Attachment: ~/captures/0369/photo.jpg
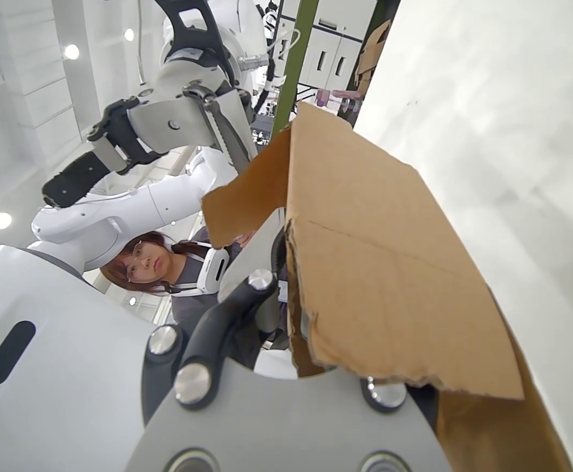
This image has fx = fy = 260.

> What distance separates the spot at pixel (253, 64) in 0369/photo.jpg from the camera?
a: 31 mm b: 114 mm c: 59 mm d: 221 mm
d
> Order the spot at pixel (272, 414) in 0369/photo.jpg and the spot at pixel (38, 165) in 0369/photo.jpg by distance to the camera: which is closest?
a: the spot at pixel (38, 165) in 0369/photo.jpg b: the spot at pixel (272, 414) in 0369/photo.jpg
b
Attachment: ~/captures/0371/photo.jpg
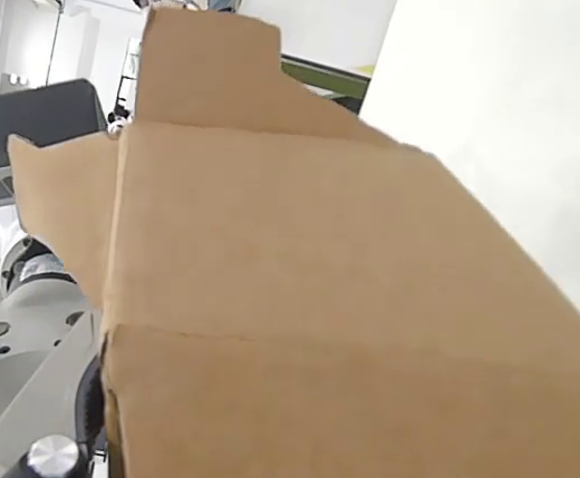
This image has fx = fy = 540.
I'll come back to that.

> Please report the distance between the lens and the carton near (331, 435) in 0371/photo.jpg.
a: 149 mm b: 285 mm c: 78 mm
c
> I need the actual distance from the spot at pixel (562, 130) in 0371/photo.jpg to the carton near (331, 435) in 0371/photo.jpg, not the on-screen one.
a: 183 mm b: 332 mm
b
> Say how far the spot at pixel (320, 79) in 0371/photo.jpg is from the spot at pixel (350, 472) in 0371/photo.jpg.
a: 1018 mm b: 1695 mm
a
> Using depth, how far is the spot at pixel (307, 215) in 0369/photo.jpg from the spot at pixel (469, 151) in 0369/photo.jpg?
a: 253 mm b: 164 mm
a
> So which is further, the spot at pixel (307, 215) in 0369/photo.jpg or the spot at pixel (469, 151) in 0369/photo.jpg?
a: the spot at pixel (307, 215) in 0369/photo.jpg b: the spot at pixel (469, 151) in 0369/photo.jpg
b
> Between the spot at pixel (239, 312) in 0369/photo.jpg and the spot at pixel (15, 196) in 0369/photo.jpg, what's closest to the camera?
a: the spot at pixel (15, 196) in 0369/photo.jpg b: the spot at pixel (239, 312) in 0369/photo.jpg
b
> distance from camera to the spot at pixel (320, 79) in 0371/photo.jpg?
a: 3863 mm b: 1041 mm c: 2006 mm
b
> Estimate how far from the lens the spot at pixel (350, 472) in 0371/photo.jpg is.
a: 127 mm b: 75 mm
b
